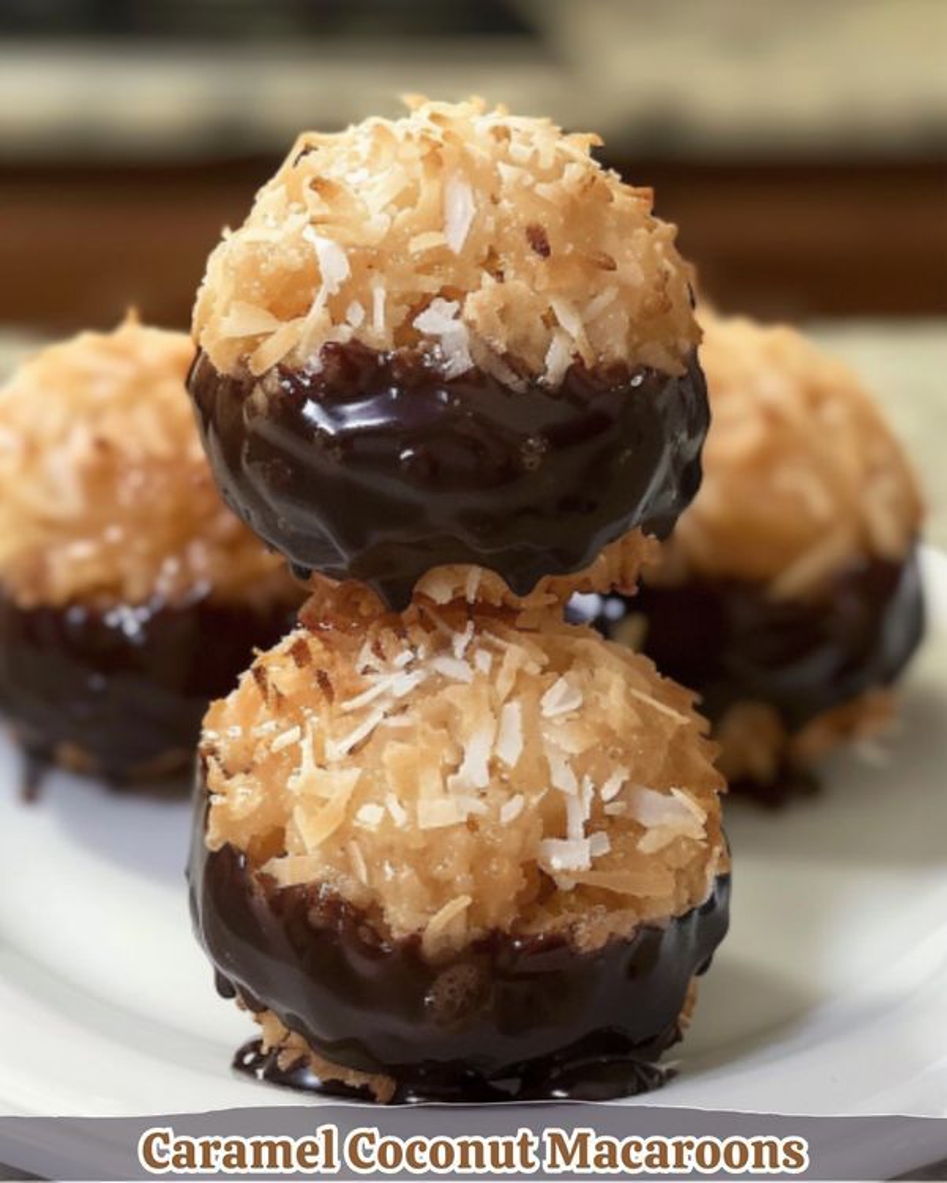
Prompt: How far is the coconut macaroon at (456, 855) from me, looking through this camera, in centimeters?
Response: The coconut macaroon at (456, 855) sits 24.3 cm from the camera.

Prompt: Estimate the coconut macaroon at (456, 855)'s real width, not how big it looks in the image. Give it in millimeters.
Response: The real-world width of the coconut macaroon at (456, 855) is close to 45 mm.

